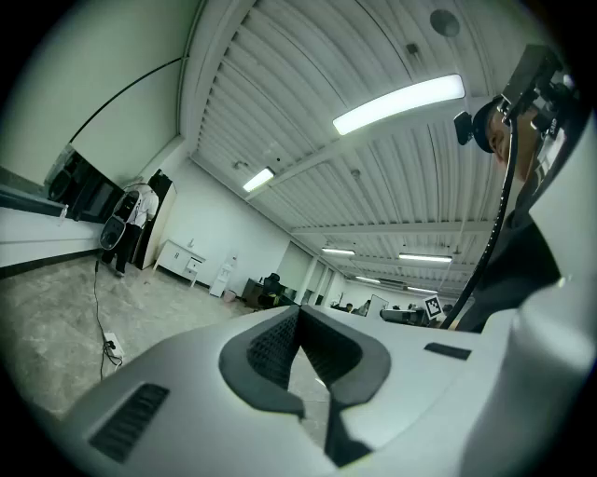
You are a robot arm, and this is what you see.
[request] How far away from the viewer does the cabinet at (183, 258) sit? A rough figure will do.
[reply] 274 centimeters
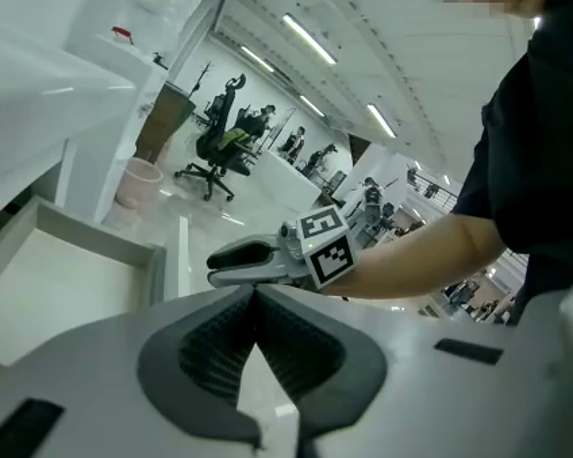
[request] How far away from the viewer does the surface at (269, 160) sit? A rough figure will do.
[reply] 359 centimeters
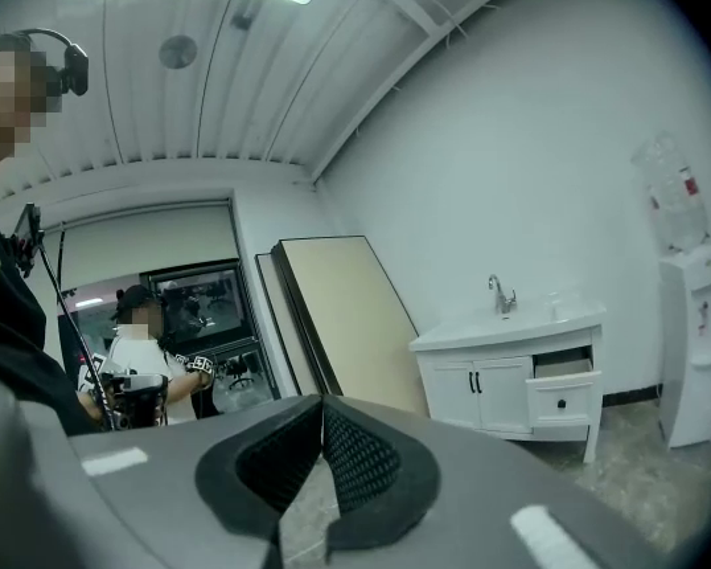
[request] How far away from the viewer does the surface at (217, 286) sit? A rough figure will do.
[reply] 165 centimeters
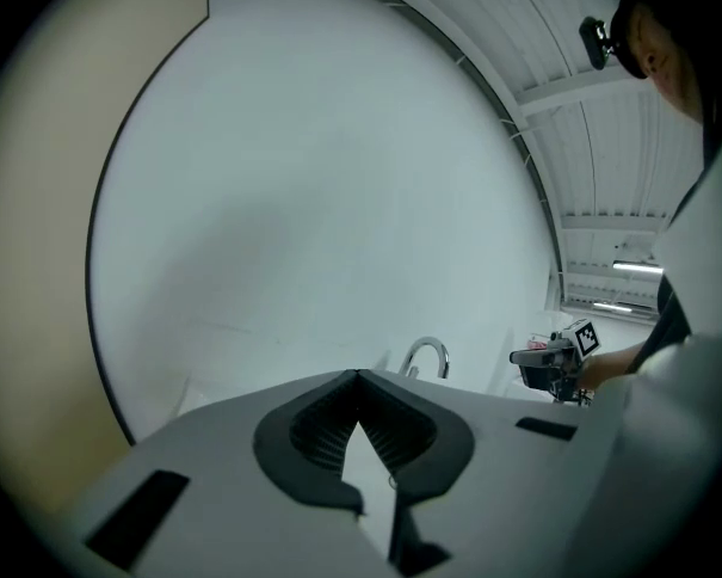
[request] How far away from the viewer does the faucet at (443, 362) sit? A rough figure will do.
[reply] 38 centimeters
